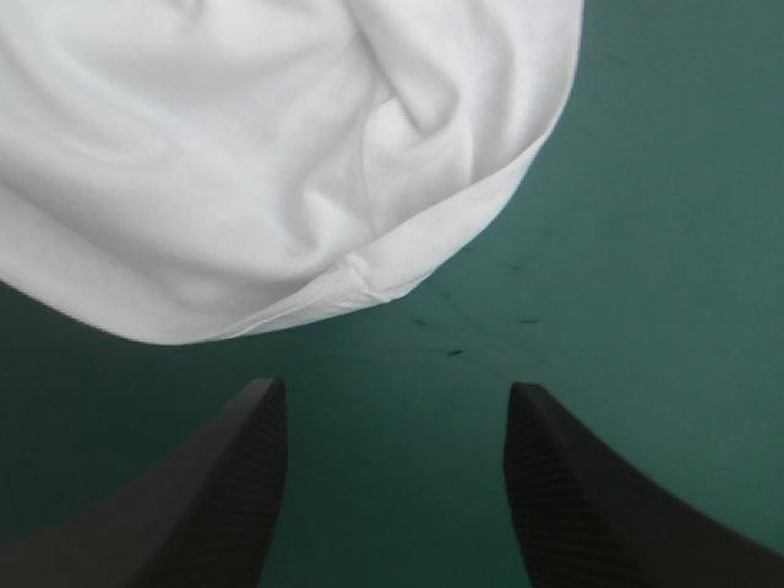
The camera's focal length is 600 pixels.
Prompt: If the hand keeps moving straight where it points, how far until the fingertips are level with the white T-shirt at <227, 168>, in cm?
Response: 10.5 cm

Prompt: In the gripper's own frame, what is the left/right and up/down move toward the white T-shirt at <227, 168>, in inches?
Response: 2.3 in left, 1.2 in up

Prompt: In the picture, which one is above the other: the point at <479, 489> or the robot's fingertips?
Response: the robot's fingertips

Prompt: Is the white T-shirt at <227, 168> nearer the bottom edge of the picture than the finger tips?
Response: no

